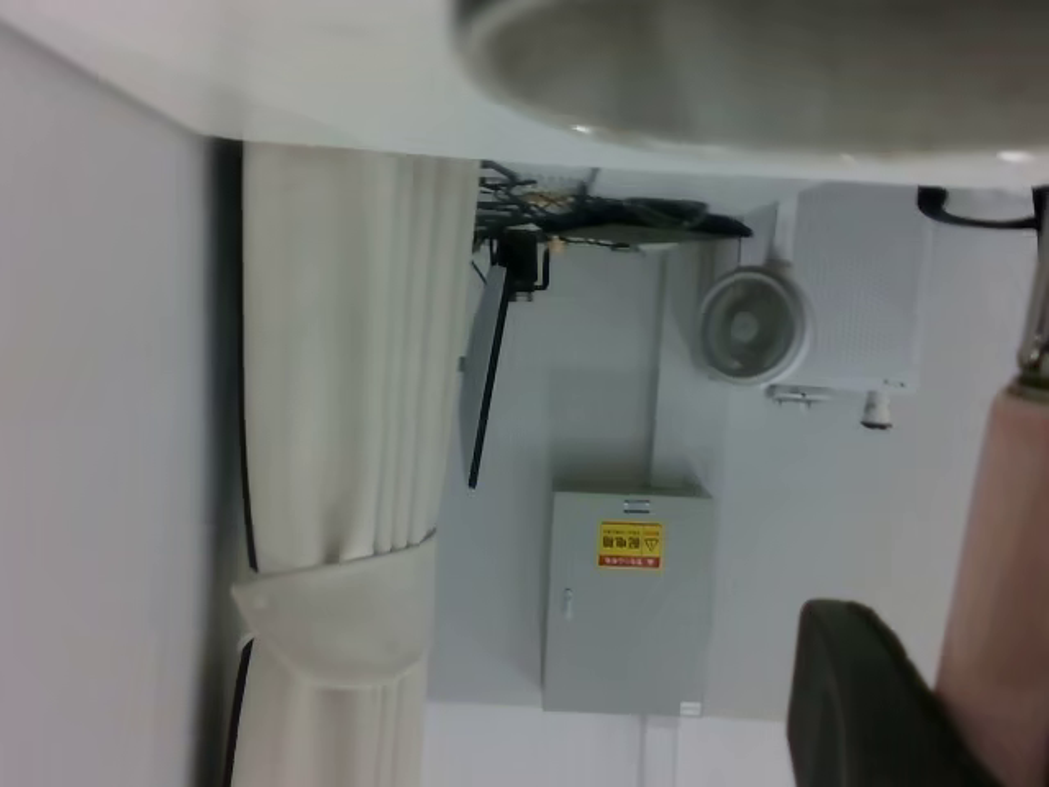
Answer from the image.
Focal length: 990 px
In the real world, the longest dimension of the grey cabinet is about 0.9 m.
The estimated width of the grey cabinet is 0.6 m.
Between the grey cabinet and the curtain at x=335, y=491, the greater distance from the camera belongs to the grey cabinet.
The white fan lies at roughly 2.8 m from the camera.
